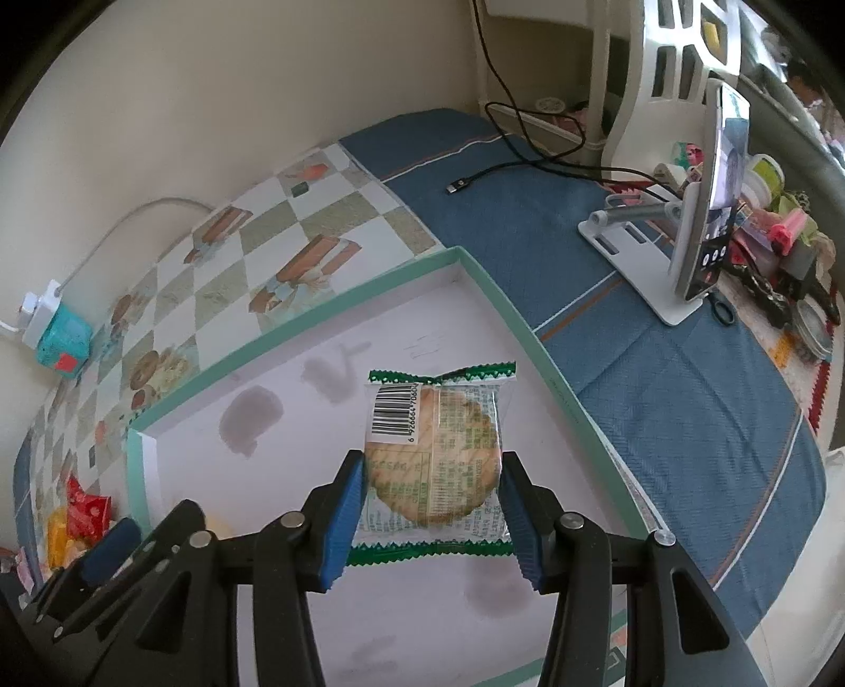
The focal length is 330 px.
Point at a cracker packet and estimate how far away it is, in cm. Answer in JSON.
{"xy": [432, 449], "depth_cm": 10.8}
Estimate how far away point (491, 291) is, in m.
0.18
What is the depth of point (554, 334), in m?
0.19
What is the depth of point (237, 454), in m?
0.18
